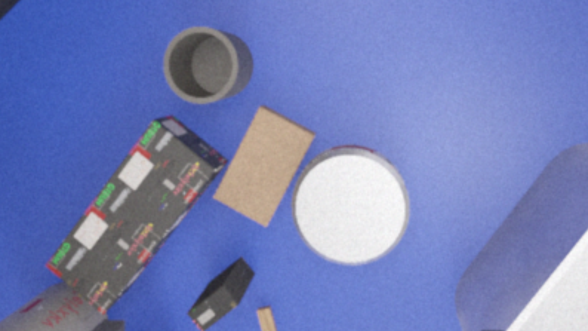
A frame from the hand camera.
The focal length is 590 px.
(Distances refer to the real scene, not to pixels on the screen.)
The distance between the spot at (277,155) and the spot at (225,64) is 8.1 centimeters.
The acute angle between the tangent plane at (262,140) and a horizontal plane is 0 degrees.
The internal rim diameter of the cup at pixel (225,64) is 4.5 centimeters.
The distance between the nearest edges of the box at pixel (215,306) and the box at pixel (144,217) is 4.7 centimeters.
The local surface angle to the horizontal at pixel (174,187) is 0 degrees.
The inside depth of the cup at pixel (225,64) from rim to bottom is 5.4 centimeters.
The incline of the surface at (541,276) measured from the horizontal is 89 degrees.
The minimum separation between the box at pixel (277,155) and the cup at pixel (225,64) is 1.9 centimeters.
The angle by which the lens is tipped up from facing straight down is 12 degrees.
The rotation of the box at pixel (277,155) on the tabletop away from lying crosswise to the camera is 62 degrees.
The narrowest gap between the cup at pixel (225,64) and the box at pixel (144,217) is 2.9 centimeters.
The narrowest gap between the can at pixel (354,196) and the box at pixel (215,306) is 5.5 centimeters.
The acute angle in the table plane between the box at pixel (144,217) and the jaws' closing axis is 53 degrees.
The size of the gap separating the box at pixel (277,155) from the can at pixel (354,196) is 0.4 centimeters.
